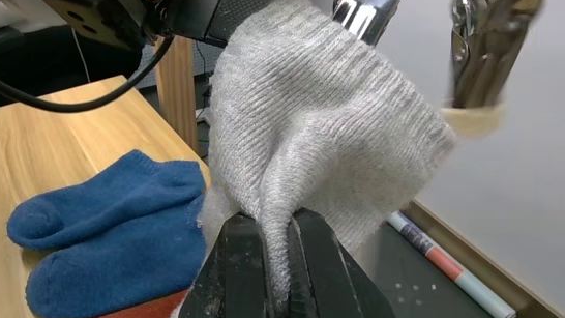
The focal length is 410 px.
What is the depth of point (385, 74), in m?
0.098
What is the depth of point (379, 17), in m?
0.111
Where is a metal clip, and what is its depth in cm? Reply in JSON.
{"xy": [365, 8], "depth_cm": 11.1}
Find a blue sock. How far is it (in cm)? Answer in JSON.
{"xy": [138, 186], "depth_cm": 38.8}
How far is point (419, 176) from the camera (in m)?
0.109
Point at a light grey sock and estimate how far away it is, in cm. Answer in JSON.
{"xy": [322, 129], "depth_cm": 9.4}
